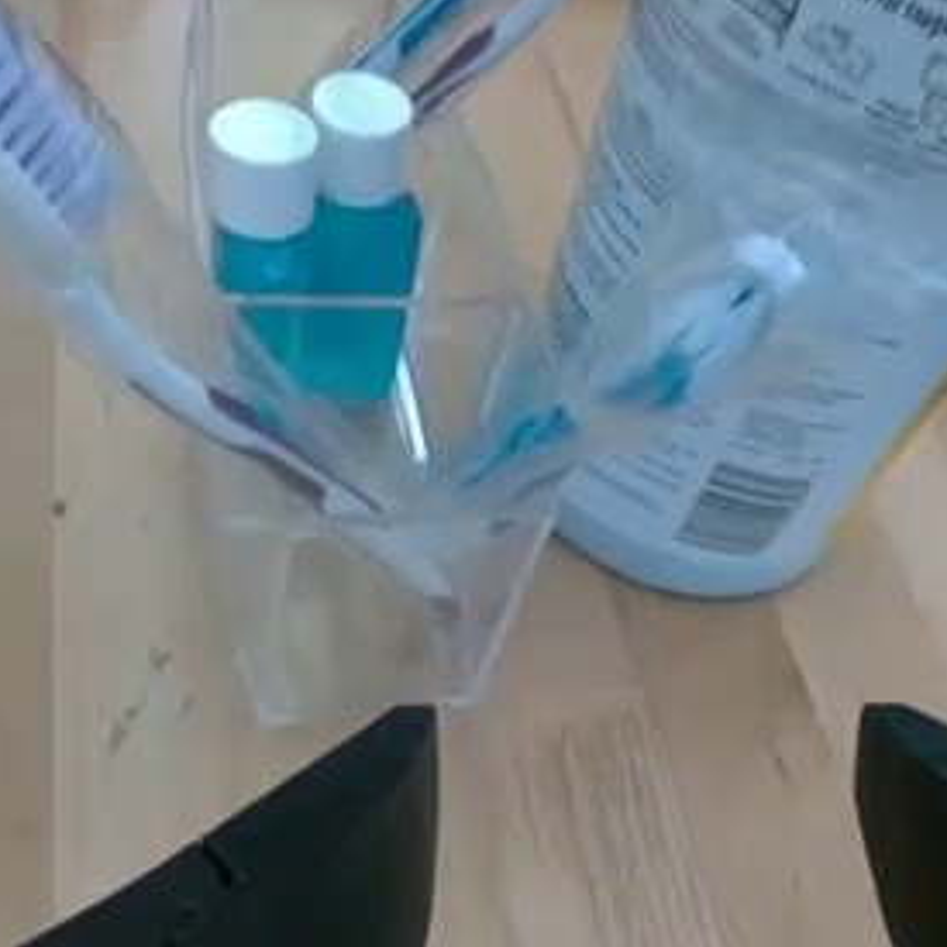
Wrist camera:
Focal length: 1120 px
Question: Without touching the camera, which way should the white cap at (263, 136) be moved sideways so that it's centred horizontally in the frame?
Answer: right

Question: If the gripper fingers can only open to 1 cm, is the white cap at (263, 136) narrow enough to fit between them?
Answer: no

